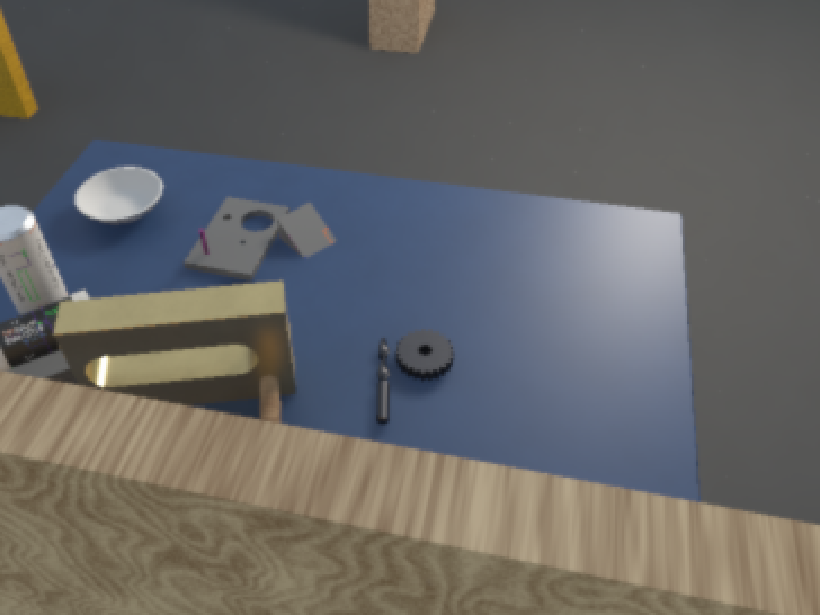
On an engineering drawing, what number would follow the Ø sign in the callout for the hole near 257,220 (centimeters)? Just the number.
4

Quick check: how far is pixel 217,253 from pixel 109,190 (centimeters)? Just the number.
20

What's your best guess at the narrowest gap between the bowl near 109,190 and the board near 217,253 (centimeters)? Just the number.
7

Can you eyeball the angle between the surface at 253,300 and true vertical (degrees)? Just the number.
90

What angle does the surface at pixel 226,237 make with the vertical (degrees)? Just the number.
90

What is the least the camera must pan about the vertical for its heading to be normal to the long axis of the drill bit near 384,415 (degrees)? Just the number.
89

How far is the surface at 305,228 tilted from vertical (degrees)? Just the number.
60

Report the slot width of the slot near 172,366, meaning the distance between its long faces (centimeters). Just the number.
4

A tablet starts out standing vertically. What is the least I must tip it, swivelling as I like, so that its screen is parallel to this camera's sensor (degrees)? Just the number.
45

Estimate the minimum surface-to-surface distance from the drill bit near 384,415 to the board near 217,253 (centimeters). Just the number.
18

